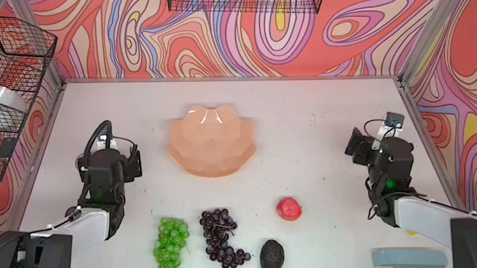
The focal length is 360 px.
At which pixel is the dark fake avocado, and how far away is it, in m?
(272, 253), 0.815 m
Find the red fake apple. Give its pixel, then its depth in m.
(289, 209), 0.888 m
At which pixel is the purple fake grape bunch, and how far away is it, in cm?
(217, 226), 86.2 cm
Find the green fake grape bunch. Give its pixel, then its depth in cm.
(172, 232), 84.9 cm
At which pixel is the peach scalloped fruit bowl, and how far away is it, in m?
(208, 142), 1.061 m
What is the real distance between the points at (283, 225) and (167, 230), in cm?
29.0
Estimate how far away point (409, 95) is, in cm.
126.6
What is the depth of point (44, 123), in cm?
117.3
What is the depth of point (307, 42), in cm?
118.7
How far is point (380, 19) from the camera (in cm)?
112.3
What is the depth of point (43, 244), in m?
0.491
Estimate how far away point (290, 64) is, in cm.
124.3
